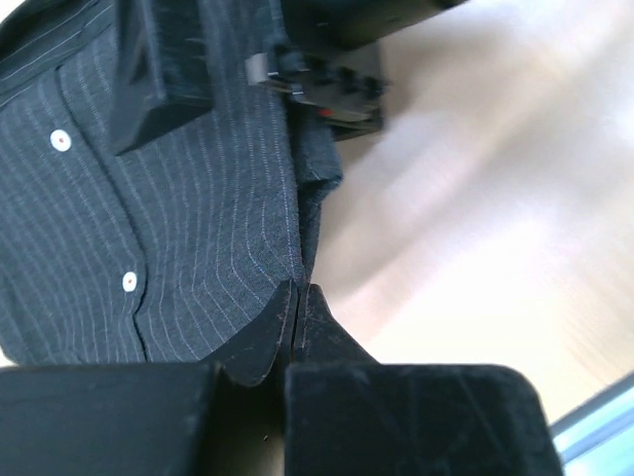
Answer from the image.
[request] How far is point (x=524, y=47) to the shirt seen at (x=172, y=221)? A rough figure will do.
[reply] That's roughly 0.22 metres.
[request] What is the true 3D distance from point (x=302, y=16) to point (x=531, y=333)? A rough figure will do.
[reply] It's about 0.21 metres.
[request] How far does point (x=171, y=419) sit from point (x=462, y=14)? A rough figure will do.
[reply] Approximately 0.25 metres.
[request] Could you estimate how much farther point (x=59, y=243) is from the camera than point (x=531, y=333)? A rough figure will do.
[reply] 0.04 metres more distance.
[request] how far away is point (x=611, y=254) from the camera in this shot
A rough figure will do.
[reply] The depth is 0.22 metres.
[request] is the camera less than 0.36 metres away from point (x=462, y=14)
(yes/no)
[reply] yes
